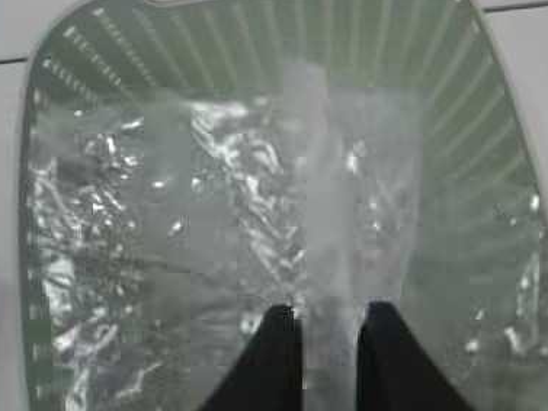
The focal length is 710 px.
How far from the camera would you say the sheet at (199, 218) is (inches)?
Around 10.9 in.
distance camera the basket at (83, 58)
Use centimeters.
Around 24.7 cm.
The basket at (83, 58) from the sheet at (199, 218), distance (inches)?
Around 2.9 in.
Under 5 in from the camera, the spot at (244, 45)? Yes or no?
No.
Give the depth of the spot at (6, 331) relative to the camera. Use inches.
Around 12.2 in.
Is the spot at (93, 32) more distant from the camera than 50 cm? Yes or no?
No.
